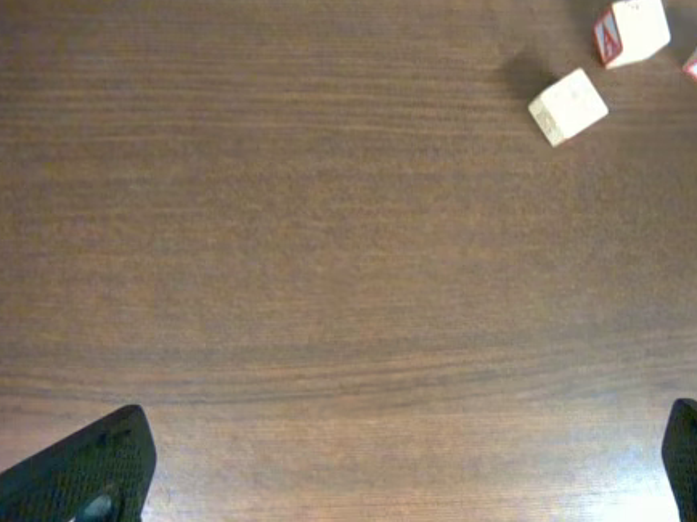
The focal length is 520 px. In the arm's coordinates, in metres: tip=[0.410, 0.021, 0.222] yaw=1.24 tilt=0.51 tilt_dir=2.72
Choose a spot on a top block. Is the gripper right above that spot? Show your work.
Top block: at (630, 29)
Going straight down, the gripper lands at: (391, 321)
Offset right in the picture ≈ 0.140 m
Offset up in the picture ≈ 0.176 m
Picture right, in the arm's axes = (cos(yaw), sin(yaw)) = (cos(1.24), sin(1.24)) = (0.325, 0.946)
Picture up, in the arm's axes = (-sin(yaw), cos(yaw)) = (-0.946, 0.325)
Move = offset right × picture right + offset up × picture up = 0.140 × (0.325, 0.946) + 0.176 × (-0.946, 0.325) = (-0.121, 0.190) m
Goal = tip + move = (0.410, 0.021) + (-0.121, 0.190) = (0.289, 0.211) m
Distance to move = √((-0.121)² + 0.190²) = 0.225 m
Lined up (within 0.02 m)? 0.225 ≥ 0.02, so no
